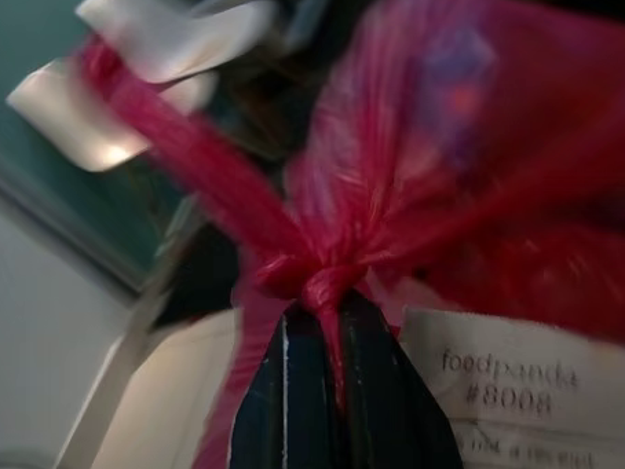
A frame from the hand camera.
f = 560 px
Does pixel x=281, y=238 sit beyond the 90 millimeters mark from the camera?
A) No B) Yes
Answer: B
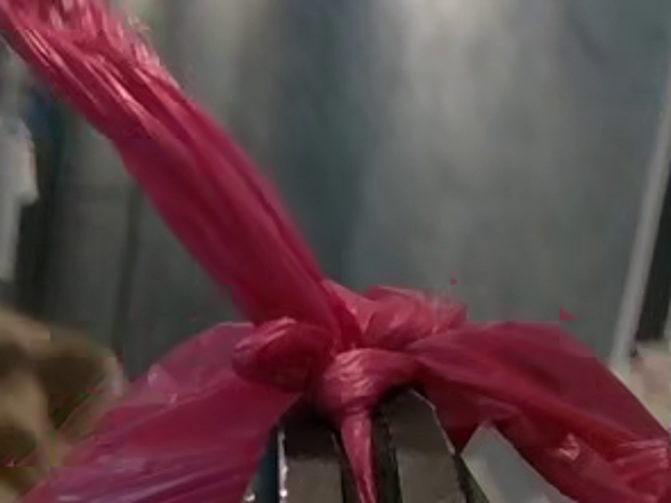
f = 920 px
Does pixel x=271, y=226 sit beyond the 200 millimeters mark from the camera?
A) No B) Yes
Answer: A
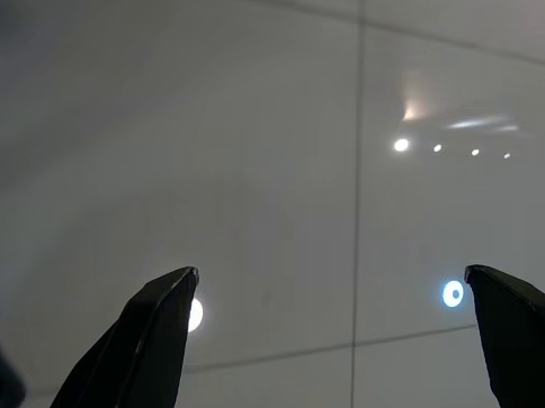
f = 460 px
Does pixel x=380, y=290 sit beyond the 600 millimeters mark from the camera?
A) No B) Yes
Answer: B
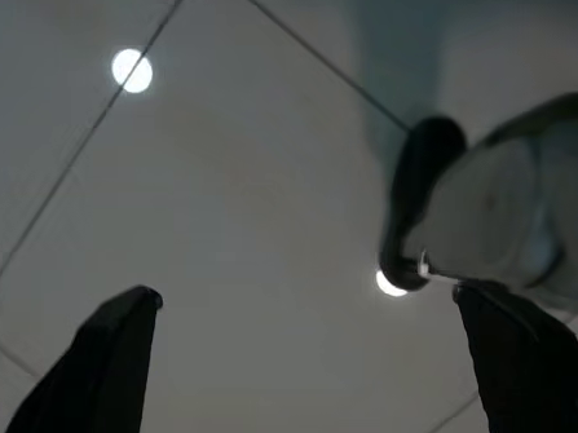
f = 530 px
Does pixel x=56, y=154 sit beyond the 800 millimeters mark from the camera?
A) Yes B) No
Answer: B
